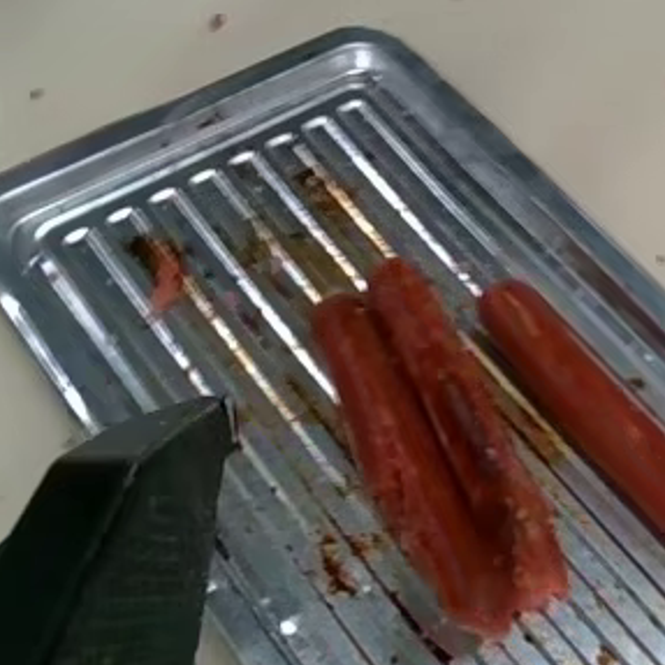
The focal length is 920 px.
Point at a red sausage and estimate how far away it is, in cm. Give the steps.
Pixel: (406, 473)
Edges: (316, 305), (496, 635)
Apparent span = sqrt((496 - 316)**2 + (635 - 305)**2) = 376 px
Physical span ~ 9.2 cm
Distance = focal length * physical span / apparent span = 920 * 9.2 / 376 = 22.5 cm
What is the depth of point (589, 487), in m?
0.22
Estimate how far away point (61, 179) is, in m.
0.24
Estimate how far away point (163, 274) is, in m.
0.24
